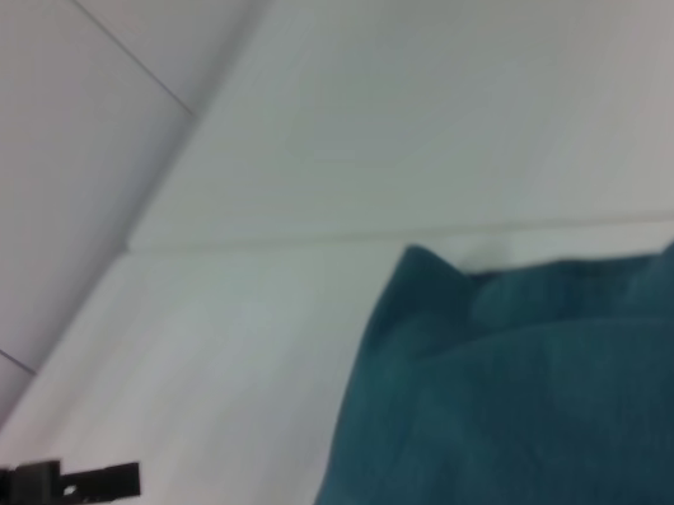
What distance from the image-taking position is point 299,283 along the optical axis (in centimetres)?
60.7

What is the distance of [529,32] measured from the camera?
592 millimetres

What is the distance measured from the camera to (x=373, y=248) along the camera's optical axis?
0.571 metres

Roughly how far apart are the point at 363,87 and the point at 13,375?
513 mm

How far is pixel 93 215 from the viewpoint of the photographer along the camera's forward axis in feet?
3.177

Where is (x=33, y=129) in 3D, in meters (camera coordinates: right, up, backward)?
(-0.361, 0.147, -0.916)

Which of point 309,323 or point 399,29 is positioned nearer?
point 309,323

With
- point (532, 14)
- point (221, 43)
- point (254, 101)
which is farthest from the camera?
point (221, 43)

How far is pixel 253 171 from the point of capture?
76.5 centimetres

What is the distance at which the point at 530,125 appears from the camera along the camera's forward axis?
1.751ft

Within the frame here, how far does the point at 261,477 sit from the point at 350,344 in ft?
0.345

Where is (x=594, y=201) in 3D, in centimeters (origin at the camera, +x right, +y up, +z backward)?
(15.2, 3.0, -46.0)

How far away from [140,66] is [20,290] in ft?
1.071

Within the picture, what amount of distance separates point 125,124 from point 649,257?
2.475ft

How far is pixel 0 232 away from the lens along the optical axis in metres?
0.891

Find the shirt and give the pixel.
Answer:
[543,419]

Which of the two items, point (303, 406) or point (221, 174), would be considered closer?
point (303, 406)

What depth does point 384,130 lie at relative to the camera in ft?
2.130
